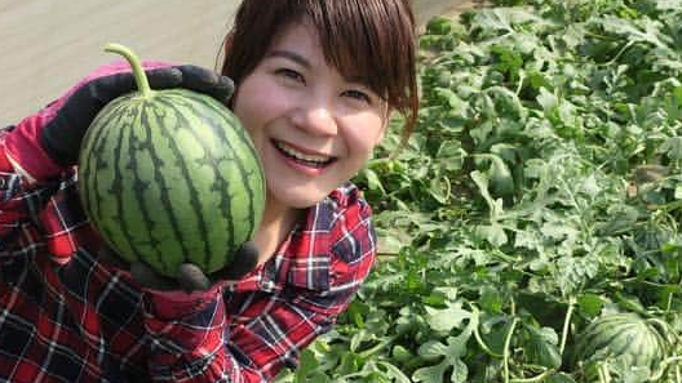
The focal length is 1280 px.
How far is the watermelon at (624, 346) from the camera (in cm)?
332.4
